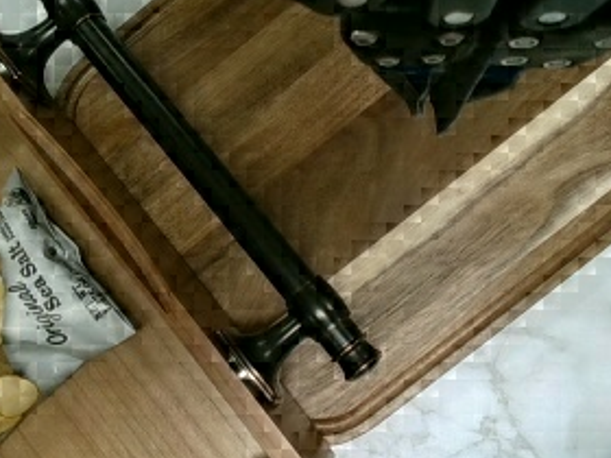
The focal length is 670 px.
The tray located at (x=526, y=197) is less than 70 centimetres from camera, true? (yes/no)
yes

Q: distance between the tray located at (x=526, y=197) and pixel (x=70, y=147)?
282 millimetres

